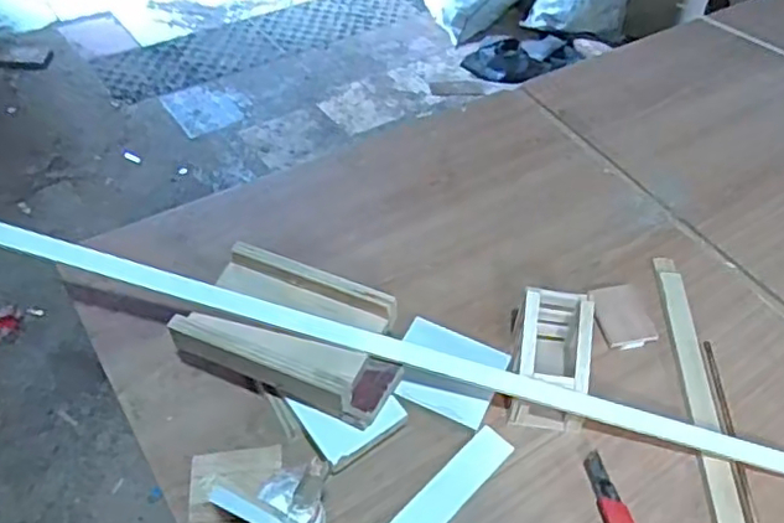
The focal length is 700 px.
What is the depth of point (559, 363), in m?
0.770
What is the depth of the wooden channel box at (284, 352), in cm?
74.6
